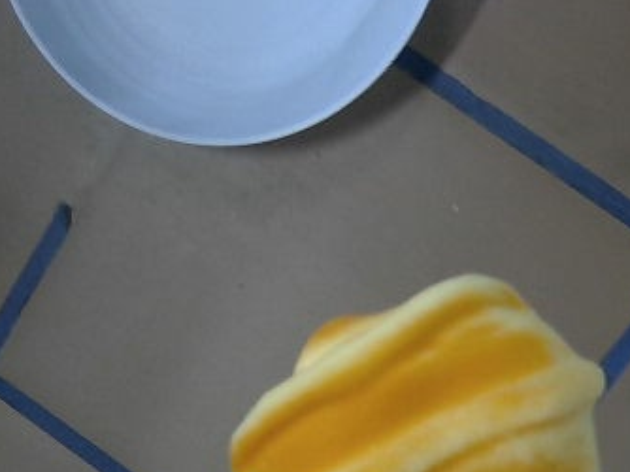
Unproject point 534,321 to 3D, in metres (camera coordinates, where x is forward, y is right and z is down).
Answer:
(0.141, 0.036, 0.014)

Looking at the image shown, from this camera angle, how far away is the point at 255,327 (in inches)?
16.20

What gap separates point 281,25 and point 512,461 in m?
0.30

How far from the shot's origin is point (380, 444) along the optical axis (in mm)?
133

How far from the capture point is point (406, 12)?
371 millimetres

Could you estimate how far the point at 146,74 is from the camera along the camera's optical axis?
0.41 metres

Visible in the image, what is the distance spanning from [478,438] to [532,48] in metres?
0.28

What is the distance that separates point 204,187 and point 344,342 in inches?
10.96

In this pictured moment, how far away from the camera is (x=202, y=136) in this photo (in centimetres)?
39.5

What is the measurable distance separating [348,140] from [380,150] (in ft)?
0.05

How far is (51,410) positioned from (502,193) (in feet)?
0.79

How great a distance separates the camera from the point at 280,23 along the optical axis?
40.1 centimetres

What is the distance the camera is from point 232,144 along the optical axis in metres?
0.39

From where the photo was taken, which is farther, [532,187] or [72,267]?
[72,267]

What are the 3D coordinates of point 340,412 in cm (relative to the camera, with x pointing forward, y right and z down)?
(13.9, 0.4, 2.8)

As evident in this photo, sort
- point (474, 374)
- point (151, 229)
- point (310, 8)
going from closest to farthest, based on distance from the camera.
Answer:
point (474, 374) → point (310, 8) → point (151, 229)

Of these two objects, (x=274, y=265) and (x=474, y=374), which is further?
(x=274, y=265)

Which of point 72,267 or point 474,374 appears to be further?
point 72,267

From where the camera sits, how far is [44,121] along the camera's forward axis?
1.427ft

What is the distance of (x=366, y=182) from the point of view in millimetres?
397

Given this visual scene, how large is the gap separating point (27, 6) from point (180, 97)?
0.07 metres

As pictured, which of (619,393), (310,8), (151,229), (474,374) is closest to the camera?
(474,374)

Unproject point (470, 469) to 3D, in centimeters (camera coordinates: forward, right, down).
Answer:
(12.9, 2.3, 3.5)
